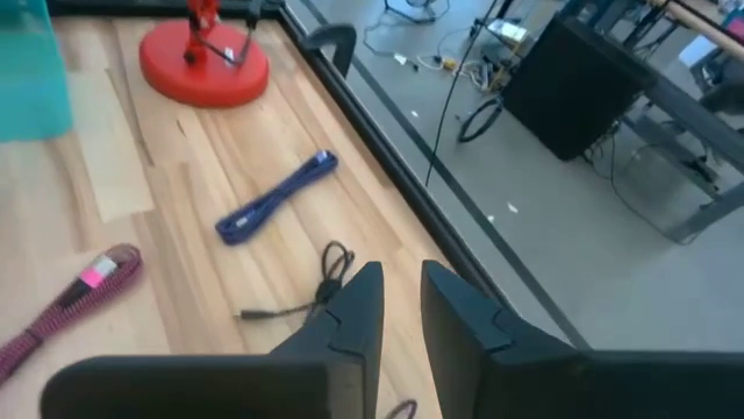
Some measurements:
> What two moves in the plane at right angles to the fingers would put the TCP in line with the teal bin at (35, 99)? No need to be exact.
30 cm to the left, 3 cm up
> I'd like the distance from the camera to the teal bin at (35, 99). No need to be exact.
32 cm
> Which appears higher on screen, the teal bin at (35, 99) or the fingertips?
the teal bin at (35, 99)
